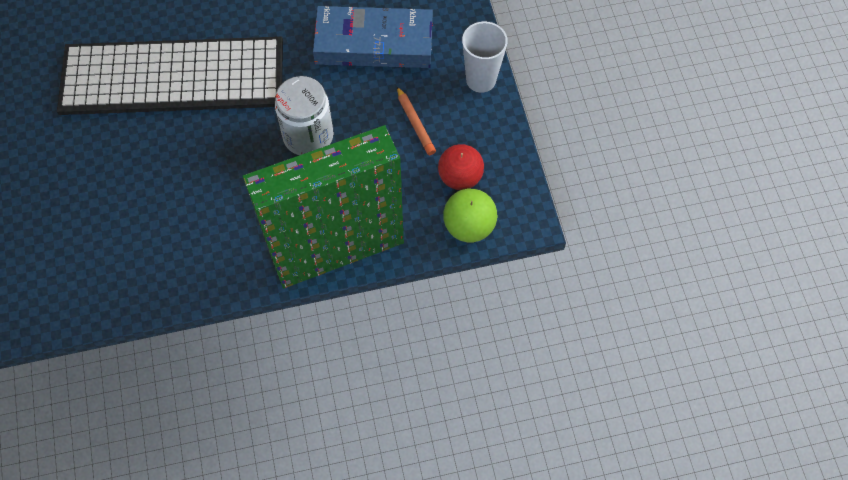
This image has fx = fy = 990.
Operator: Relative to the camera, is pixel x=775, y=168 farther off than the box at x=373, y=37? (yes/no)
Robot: Yes.
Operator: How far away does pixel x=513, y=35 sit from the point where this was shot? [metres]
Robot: 2.4
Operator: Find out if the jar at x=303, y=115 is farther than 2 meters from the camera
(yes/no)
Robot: No.
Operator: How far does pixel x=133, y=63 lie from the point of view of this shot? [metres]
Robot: 1.6
